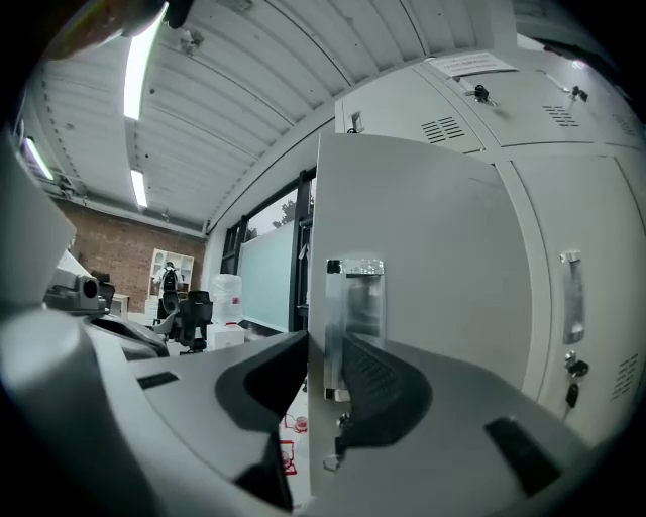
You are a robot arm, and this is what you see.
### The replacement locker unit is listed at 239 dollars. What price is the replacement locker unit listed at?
239 dollars

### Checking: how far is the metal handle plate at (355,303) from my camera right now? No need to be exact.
0.1 m

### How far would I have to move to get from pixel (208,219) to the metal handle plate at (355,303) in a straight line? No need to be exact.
4.6 m

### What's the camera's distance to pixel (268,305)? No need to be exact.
1.7 m

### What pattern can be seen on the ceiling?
The ceiling has long parallel ridges running across it.

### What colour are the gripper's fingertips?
Black

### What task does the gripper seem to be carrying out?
It seems to be opening or closing a locker door by its handle.

